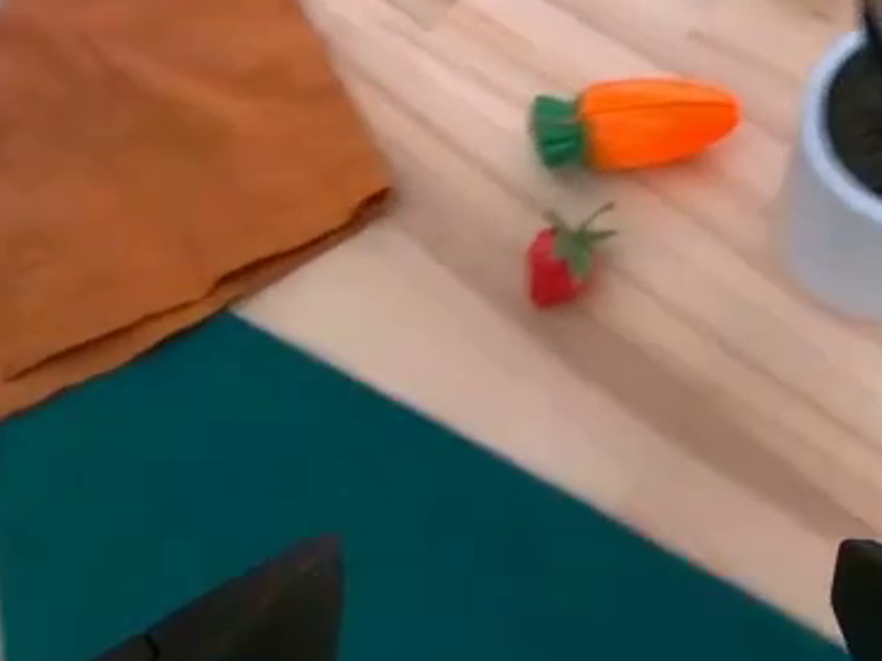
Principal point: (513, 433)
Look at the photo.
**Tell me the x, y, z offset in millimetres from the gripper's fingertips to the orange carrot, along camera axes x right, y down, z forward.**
(48, -155, 233)

